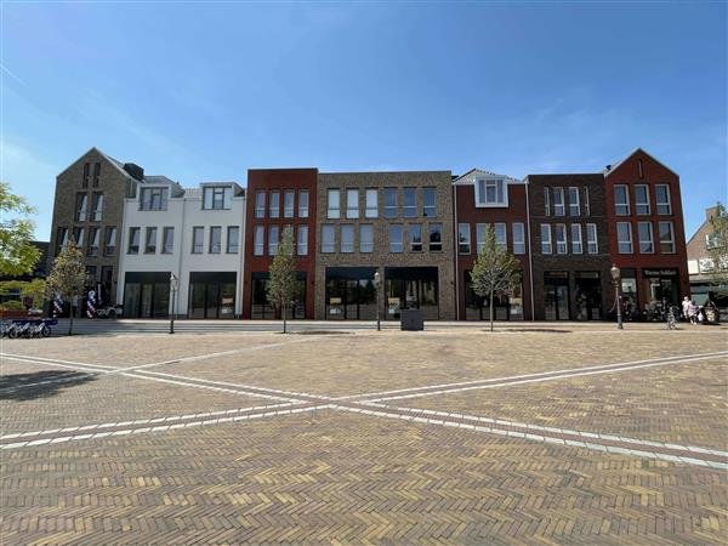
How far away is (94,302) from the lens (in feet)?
104

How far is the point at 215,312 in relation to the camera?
31.4 meters

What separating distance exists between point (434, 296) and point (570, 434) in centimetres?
2513

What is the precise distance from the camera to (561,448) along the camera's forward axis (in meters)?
4.63

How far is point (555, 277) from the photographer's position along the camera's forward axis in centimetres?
2991

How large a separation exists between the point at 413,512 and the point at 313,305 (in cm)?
2782

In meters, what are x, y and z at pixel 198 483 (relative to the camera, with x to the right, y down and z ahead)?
(-1.60, 2.04, 3.81)

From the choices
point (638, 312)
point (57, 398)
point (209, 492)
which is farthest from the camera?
point (638, 312)

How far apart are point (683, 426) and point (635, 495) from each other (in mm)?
2627

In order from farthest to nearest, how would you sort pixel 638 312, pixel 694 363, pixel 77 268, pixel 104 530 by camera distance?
pixel 638 312 > pixel 77 268 > pixel 694 363 > pixel 104 530

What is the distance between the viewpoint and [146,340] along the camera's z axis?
18.0 meters

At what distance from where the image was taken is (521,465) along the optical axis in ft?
13.7

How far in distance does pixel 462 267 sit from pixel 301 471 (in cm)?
2756

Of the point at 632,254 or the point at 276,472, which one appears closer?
the point at 276,472

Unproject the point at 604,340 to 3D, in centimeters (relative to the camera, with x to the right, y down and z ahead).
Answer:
(994, 278, 1625)

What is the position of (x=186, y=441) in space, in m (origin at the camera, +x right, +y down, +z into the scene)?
(-2.23, 2.11, 4.93)

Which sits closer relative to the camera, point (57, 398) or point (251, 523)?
point (251, 523)

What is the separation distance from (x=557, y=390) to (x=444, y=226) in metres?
24.1

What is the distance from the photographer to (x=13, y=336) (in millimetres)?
20984

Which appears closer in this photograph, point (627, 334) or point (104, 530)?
point (104, 530)

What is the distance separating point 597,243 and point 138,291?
36.4 metres

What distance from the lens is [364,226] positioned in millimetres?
31344

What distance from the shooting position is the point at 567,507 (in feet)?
10.9
